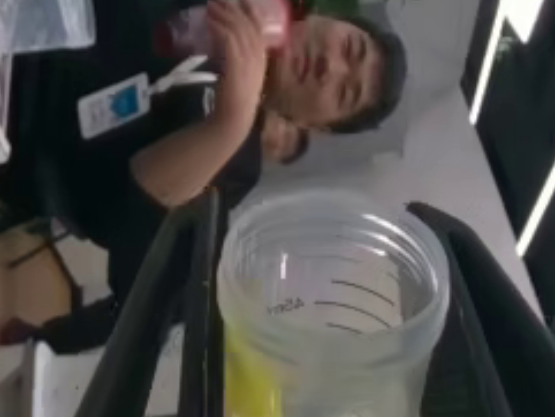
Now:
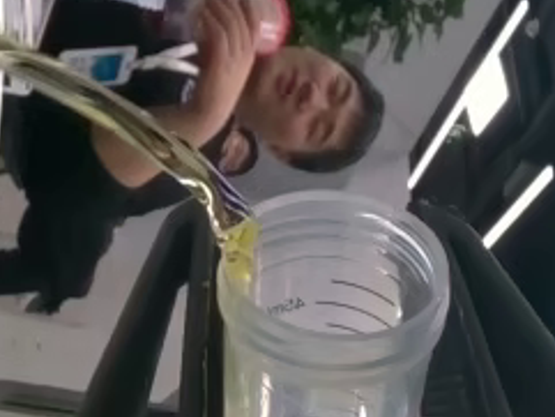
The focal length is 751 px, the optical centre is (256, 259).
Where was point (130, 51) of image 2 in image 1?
[141, 79]
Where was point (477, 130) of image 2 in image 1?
[525, 36]
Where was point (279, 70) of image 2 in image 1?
[292, 53]
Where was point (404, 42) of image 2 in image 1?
out of view
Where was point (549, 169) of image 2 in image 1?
out of view
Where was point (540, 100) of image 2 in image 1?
out of view
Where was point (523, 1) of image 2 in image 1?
out of view
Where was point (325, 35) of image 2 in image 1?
out of view
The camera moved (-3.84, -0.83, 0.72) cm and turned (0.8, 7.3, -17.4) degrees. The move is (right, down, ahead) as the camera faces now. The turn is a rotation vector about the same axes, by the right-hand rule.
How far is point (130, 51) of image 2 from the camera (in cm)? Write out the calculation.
In image 1: (141, 79)
Lens distortion: small
Corrected for the turn = (141, 79) rotated by (-0.8, -7.3, 17.4) degrees = (102, 45)
Parallax in x = 102 − 130 = -28 px
Pixels from centre = 102 − 256 = -154 px
Depth = (focal length × move right − pixels from centre × move ahead) ÷ parallax = (751 × (-3.84) − (-154) × 0.72) ÷ (-28) = (-2883.84 − (-110.88)) ÷ (-28) = -2772.96 ÷ (-28) = 99.0 cm
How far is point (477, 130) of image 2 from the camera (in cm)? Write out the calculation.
In image 1: (525, 36)
Lens distortion: small
Corrected for the turn = (525, 36) rotated by (-0.8, -7.3, 17.4) degrees = (471, 129)
Parallax in x = 471 − 477 = -6 px, too small to triangulate
Estimated depth ≈ 624.1 cm
